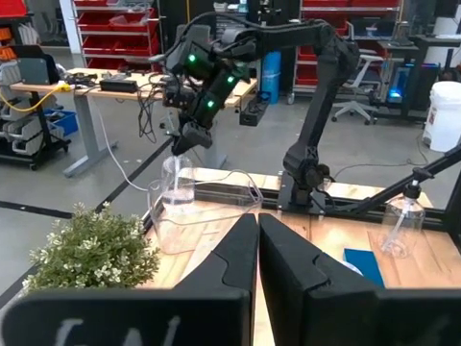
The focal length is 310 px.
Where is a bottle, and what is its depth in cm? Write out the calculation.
Pixel: (401, 234)
Opposite edges: (394, 256), (420, 168)
Apparent size = √((420 - 394)² + (256 - 168)²) = 92 px
Real size ≈ 20.5 cm
Depth = focal length × real size / apparent size = 310 × 20.5 / 92 = 69.1 cm
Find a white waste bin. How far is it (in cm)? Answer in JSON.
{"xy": [454, 97], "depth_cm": 283.7}
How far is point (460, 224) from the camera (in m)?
0.72
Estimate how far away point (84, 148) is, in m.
3.21
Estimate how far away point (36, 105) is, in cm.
252.0
